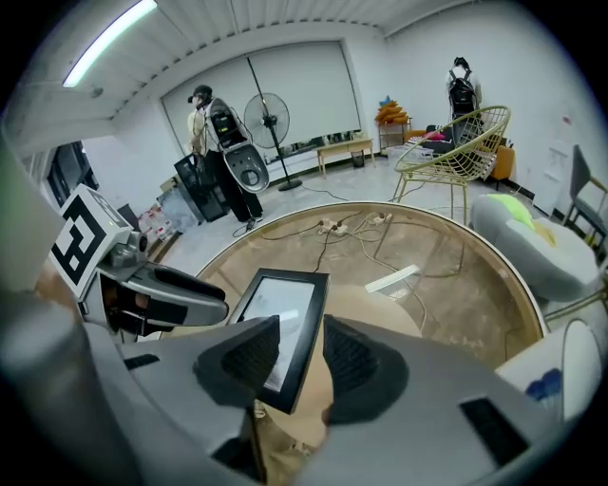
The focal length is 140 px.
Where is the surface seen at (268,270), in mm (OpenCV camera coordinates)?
(-51, 32, 211)

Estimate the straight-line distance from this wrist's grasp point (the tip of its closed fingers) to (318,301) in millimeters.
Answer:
55

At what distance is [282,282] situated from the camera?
0.193 m

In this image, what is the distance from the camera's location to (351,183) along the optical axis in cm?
159.0

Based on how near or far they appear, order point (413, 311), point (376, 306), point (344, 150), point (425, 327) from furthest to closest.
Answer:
point (344, 150) → point (376, 306) → point (413, 311) → point (425, 327)

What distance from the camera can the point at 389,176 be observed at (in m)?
1.534

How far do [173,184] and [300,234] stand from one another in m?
2.955

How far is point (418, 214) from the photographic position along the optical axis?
0.799ft

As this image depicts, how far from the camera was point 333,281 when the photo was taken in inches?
17.63

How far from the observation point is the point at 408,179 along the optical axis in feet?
1.428

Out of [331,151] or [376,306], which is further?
[331,151]

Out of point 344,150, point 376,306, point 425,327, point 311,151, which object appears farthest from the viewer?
point 311,151

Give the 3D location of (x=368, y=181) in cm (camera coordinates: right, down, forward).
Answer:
(78.3, -79.8, 153.4)

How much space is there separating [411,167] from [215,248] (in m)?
1.575

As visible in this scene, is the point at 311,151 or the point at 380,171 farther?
the point at 311,151

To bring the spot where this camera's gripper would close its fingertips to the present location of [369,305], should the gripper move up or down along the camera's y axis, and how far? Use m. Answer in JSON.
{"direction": "down", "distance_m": 0.108}

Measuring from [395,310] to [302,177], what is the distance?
2586mm

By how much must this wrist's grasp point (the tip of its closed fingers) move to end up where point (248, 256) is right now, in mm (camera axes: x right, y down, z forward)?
(-133, -32, 254)

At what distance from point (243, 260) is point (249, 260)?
0.015m

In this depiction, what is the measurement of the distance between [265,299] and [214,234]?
1745 millimetres

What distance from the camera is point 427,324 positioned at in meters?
0.246

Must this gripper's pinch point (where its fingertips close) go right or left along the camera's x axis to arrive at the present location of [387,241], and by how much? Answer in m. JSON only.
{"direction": "right", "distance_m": 0.209}

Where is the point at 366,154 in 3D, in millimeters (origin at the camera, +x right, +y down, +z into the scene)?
(1269, -1878, 2418)

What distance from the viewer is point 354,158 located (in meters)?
2.059

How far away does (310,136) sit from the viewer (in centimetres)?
222.1

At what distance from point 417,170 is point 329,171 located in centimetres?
223.3

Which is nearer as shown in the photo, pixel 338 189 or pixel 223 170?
pixel 223 170
